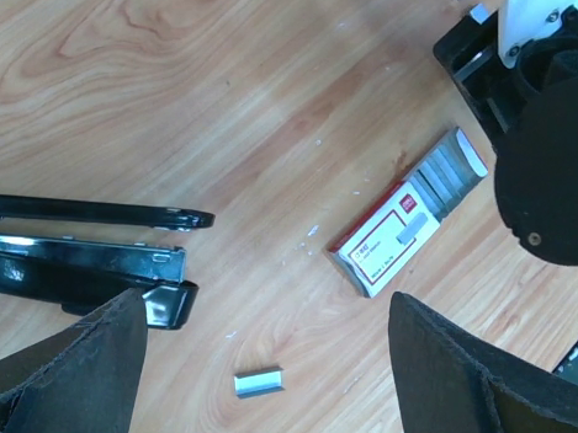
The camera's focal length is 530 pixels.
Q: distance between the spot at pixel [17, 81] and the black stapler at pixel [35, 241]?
Somewhere around 8.3 centimeters.
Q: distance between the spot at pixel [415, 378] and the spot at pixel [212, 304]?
Somewhere around 19.7 centimeters.
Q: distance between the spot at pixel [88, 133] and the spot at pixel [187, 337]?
Somewhere around 12.4 centimeters.
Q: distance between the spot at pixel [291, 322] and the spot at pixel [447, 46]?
Somewhere around 17.5 centimeters.
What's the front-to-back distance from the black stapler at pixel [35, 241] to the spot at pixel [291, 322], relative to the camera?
7.4 centimeters more distance.
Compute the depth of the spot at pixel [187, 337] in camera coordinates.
Its depth is about 29.7 centimeters.
